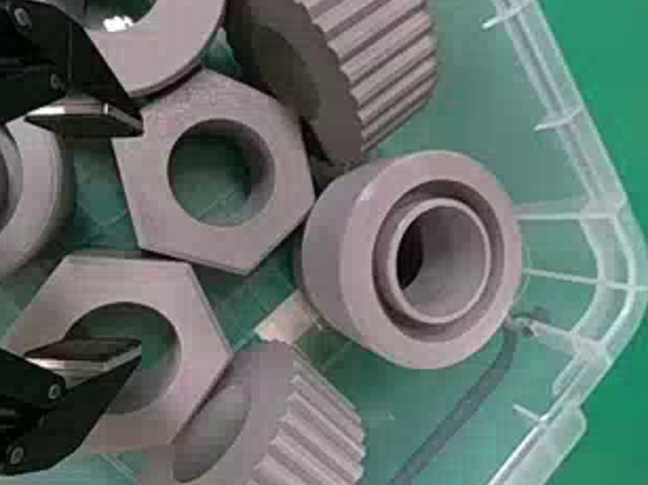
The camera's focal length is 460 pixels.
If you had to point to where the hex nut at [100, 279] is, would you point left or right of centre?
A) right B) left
B
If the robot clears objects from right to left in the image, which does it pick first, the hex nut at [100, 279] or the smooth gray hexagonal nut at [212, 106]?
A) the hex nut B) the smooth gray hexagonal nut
B
